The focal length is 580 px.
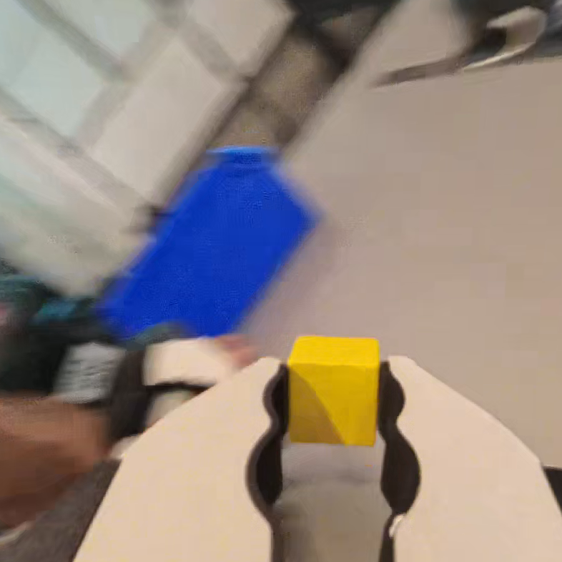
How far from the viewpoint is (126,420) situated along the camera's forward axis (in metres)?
0.368

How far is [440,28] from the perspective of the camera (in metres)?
0.800

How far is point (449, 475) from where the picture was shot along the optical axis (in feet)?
0.279

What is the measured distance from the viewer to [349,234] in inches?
25.69

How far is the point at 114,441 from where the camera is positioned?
1.226ft

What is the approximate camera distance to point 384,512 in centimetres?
36.4

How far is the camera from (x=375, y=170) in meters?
0.696

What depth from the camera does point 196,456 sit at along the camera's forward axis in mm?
92

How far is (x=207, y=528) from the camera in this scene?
0.251 ft
